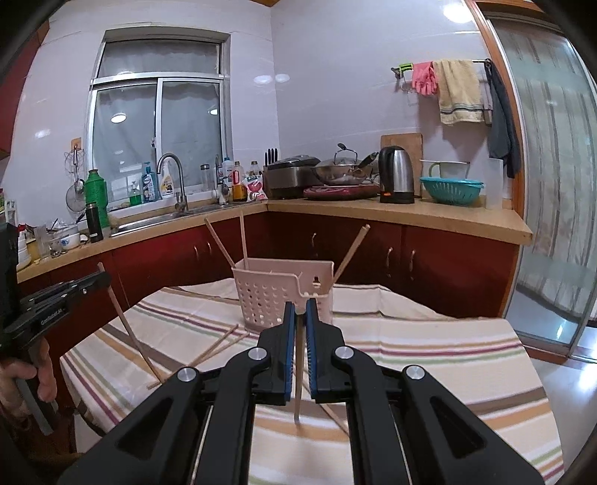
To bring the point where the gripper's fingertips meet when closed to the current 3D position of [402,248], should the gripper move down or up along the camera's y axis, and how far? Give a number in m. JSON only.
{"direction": "up", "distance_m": 0.047}

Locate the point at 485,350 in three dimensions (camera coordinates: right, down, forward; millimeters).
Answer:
(353, 187, 297)

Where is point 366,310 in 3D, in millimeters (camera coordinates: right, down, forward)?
(157, 139, 514)

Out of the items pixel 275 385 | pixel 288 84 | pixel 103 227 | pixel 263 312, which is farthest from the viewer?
pixel 288 84

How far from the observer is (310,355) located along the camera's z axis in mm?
82

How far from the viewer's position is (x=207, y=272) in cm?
98.4

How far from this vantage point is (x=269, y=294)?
40.4cm

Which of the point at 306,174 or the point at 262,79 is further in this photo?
the point at 262,79

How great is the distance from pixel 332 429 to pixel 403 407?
252 mm

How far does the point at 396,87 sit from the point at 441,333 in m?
1.273

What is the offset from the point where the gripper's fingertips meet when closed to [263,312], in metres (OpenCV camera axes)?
(-0.071, 0.080, 0.297)

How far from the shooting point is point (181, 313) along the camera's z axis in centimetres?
52.8

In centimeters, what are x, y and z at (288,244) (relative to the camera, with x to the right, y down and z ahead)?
(-5.5, -3.3, 112.2)

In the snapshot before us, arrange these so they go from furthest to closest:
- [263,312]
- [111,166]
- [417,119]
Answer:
[111,166] > [417,119] > [263,312]

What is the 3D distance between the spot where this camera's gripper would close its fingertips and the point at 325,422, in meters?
0.228

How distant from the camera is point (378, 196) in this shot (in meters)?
1.099

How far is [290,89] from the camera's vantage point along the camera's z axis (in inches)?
60.39

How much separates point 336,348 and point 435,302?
70.5cm

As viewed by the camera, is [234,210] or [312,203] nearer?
[312,203]

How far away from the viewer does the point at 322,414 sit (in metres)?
0.259

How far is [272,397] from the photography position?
0.065m

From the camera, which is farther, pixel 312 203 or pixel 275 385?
pixel 312 203

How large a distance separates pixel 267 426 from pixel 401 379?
0.273 m

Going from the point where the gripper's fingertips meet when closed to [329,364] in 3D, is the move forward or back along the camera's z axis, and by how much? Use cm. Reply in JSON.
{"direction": "back", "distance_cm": 5.3}

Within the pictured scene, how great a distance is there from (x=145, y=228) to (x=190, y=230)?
20.2 centimetres

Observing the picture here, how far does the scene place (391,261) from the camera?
0.718 meters

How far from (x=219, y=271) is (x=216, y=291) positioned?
1.182 ft
